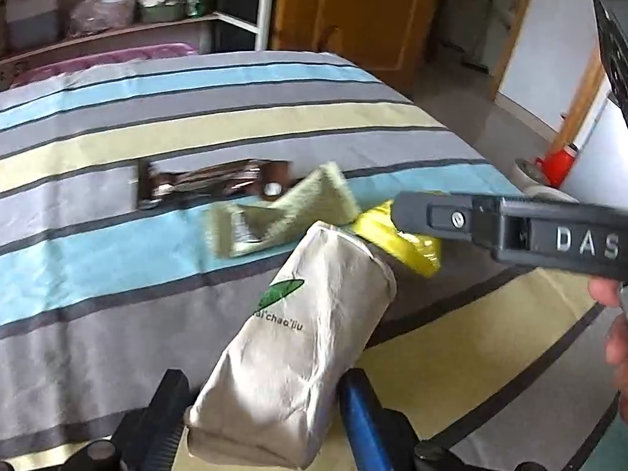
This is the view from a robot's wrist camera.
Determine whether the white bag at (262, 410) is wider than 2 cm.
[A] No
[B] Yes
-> B
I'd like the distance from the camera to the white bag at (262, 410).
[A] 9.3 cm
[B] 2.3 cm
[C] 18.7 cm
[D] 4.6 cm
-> A
